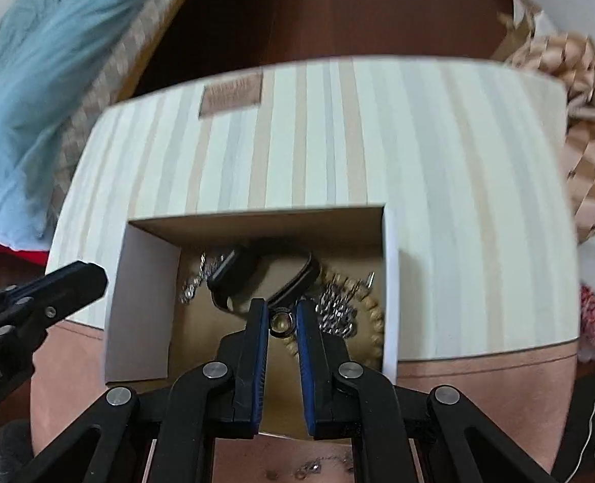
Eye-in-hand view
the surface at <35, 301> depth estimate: 0.098 m.
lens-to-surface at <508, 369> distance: 0.167 m.
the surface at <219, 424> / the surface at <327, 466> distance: 0.170 m.
